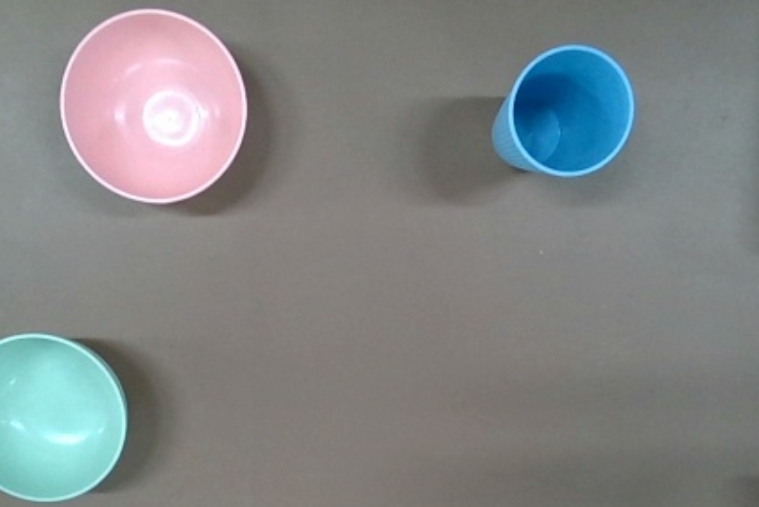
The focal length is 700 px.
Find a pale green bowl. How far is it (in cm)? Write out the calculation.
Position in the image: (38, 403)
Opposite edges: (40, 334), (40, 500)
Size in the image = 500 − 334 = 166 px
Real size ≈ 13.4 cm
Depth = focal length × real size ÷ size in the image = 700 × 13.4 ÷ 166 = 56.5 cm
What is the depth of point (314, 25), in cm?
54.5
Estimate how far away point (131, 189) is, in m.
0.531
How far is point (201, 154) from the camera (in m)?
0.541
